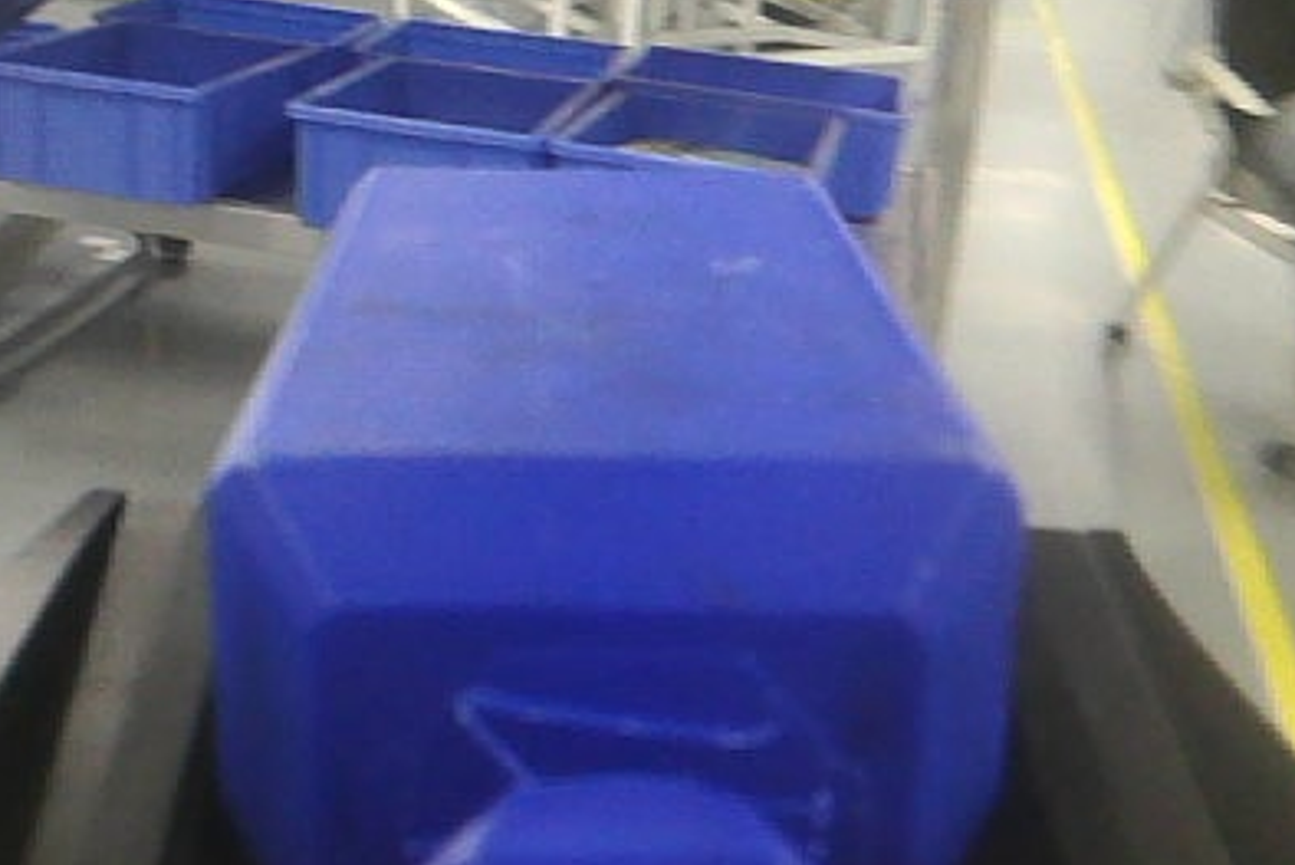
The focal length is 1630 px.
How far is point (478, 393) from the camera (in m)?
0.093
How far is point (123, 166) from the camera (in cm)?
227.8
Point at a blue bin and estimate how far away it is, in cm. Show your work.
Position in the image: (603, 485)
Edges: (215, 618), (1017, 586)
Apparent span = sqrt((1017 - 215)^2 + (618 - 586)^2) = 803 px
Physical span ≈ 4.3 cm
Depth = focal length * physical span / apparent span = 1630 * 4.3 / 803 = 8.7 cm
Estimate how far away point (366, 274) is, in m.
0.112
